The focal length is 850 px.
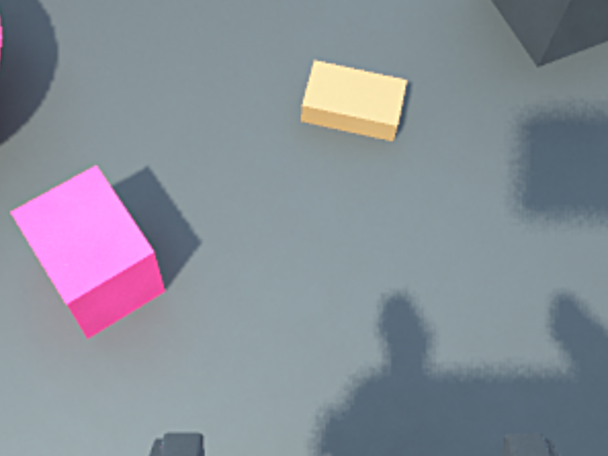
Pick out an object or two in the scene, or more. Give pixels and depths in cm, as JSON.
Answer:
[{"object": "block", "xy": [353, 101], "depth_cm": 32.7}]

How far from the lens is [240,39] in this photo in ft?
1.15

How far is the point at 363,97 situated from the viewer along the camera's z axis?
12.91 inches

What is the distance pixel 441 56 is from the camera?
352 mm

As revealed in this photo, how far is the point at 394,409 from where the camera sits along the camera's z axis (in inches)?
11.44
